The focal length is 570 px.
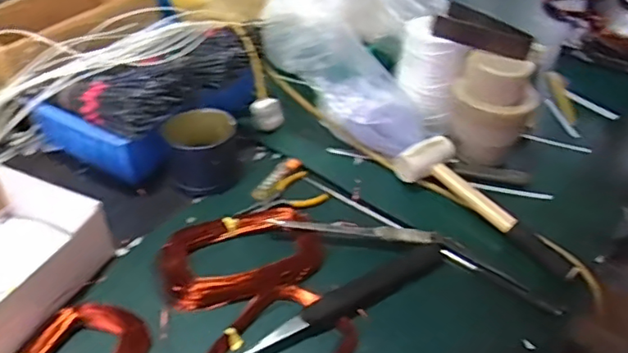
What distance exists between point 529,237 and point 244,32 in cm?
49.7

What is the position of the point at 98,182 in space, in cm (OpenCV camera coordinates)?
(-29.5, 0.8, 78.2)

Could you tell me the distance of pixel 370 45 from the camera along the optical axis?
38.87 inches

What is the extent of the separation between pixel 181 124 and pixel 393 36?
0.379 meters

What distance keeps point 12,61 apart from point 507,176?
28.14 inches

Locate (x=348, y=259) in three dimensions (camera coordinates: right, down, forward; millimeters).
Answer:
(41, 99, 684)

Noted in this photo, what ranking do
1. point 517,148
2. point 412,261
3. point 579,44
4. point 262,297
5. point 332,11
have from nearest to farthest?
point 262,297, point 412,261, point 517,148, point 332,11, point 579,44

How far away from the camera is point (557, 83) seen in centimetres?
108.0

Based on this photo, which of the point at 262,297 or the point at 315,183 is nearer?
the point at 262,297

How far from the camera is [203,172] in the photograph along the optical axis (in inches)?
29.84

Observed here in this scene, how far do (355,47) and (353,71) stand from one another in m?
0.044

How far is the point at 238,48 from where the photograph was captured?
85.5cm

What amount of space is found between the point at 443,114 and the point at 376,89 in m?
0.101

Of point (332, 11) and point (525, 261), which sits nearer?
point (525, 261)

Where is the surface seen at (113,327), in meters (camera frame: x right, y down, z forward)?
(-0.208, 0.157, 0.593)

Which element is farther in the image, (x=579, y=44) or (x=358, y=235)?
(x=579, y=44)

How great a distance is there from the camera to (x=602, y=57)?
1.118 m

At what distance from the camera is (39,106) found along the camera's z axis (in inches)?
31.02

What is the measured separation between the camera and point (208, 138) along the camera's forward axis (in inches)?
32.97

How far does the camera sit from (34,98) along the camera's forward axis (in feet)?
2.598

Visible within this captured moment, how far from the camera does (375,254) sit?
2.255ft

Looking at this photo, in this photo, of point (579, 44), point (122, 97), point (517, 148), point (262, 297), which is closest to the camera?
point (262, 297)

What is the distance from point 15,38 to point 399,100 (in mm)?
559
